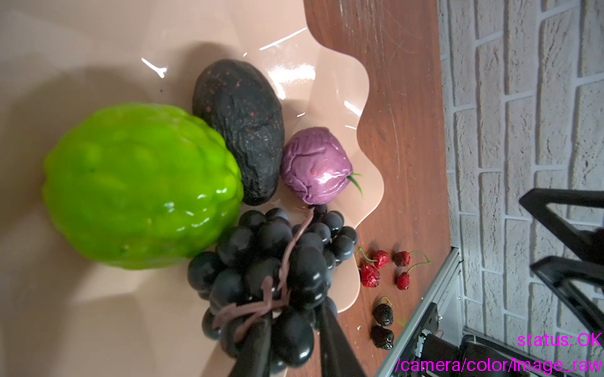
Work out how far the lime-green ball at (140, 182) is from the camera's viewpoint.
8 cm

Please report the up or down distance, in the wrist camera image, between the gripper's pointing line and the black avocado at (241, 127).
up: 6 cm

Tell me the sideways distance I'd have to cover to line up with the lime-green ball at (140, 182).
left: 6 cm

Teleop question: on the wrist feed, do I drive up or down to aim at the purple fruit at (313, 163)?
up

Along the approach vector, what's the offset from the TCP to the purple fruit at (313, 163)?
9 cm

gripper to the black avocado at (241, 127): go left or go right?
left

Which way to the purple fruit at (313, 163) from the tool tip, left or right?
right

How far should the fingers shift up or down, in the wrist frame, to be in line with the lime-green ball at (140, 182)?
up: 6 cm

